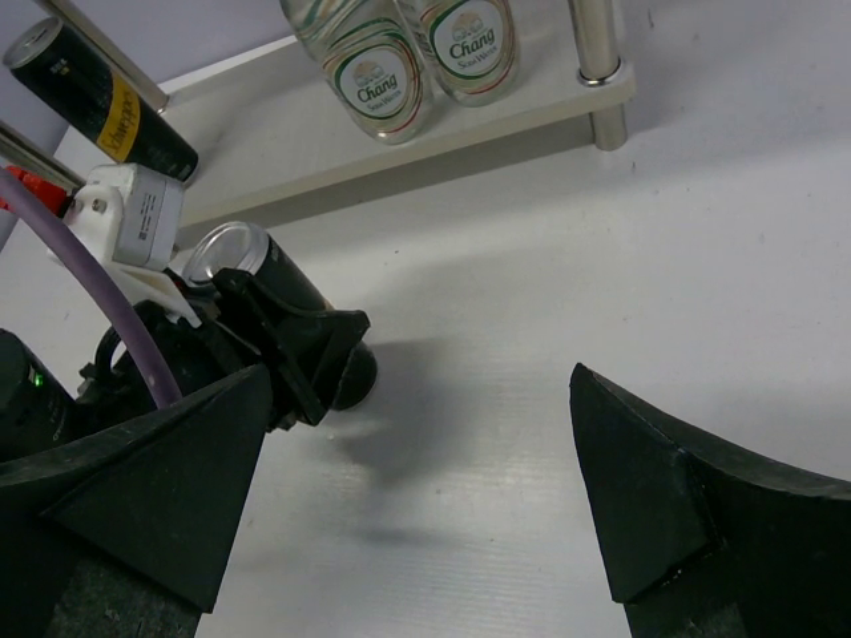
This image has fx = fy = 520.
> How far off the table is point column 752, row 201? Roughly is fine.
roughly 0 inches
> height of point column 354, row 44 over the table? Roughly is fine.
roughly 6 inches
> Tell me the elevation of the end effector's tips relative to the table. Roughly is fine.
roughly 8 inches
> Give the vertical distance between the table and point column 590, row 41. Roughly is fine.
roughly 4 inches
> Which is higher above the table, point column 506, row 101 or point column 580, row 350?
point column 506, row 101
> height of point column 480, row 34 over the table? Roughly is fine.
roughly 5 inches
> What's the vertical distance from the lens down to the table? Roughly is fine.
roughly 13 inches
